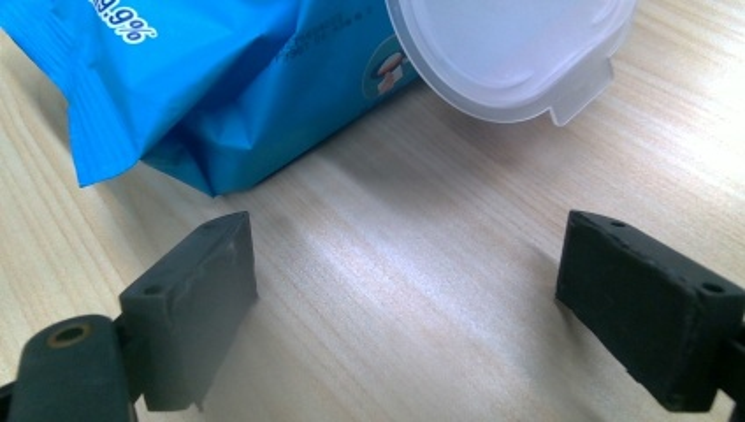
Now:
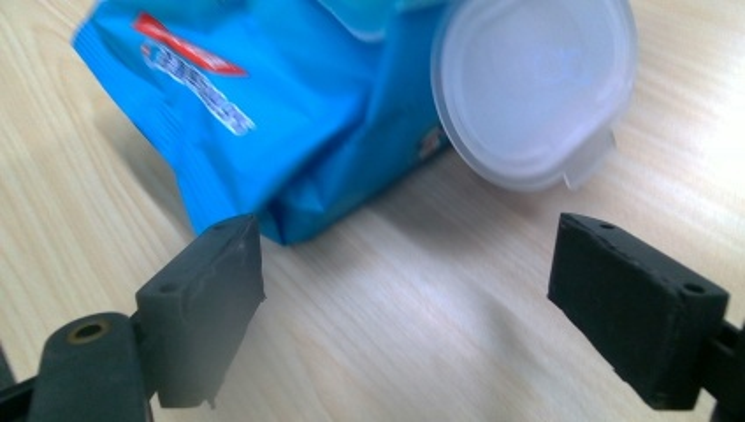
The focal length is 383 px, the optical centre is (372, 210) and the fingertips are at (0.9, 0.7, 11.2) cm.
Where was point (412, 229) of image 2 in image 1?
[370, 178]
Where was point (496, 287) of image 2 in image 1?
[467, 245]
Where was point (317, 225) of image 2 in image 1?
[251, 171]
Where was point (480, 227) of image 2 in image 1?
[451, 177]
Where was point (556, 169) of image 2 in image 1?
[541, 101]
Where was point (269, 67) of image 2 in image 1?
out of view
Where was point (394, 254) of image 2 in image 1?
[347, 206]
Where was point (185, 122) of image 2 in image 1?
[77, 36]
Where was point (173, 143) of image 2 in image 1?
[63, 64]
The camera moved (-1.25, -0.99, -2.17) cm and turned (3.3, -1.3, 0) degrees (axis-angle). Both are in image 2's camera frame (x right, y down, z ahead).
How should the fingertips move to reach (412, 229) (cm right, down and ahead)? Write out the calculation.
In image 1: (370, 178)
Lens distortion: small
With the camera's turn undone = (370, 178) rotated by (-3.3, 1.3, 0) degrees = (379, 200)
Disparity in x = 379 − 412 = -33 px
Pixels from centre = 379 − 372 = 7 px
Depth = (focal length × move right − pixels from centre × move ahead) ÷ disparity = (383 × (-1.25) − 7 × (-2.17)) ÷ (-33) = (-478.75 − (-15.19)) ÷ (-33) = -463.56 ÷ (-33) = 14.0 cm
Right of the camera = (x − centre x) × depth ÷ focal length = (412 − 372) × 14.0 ÷ 383 = 1.5 cm
Down from the camera = (y − centre y) × depth ÷ focal length = (229 − 210) × 14.0 ÷ 383 = 0.7 cm
From the fingertips = (right, down, depth) − fingertips = (1.5, 0.7, 14.0) − (0.9, 0.7, 11.2) = (0.6, 0.0, 2.8) cm
Between the fingers? no
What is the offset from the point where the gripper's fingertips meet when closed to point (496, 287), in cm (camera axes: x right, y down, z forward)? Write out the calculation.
In image 1: (467, 245)
Lens distortion: small
With the camera's turn undone = (467, 245) rotated by (-3.3, 1.3, 0) degrees = (477, 268)
Disparity in x = 477 − 496 = -19 px
Pixels from centre = 477 − 372 = 105 px
Depth = (focal length × move right − pixels from centre × move ahead) ÷ disparity = (383 × (-1.25) − 105 × (-2.17)) ÷ (-19) = (-478.75 − (-227.85)) ÷ (-19) = -250.9 ÷ (-19) = 13.2 cm
Right of the camera = (x − centre x) × depth ÷ focal length = (496 − 372) × 13.2 ÷ 383 = 4.3 cm
Down from the camera = (y − centre y) × depth ÷ focal length = (287 − 210) × 13.2 ÷ 383 = 2.7 cm
From the fingertips = (right, down, depth) − fingertips = (4.3, 2.7, 13.2) − (0.9, 0.7, 11.2) = (3.4, 2.0, 2.0) cm
Between the fingers? no
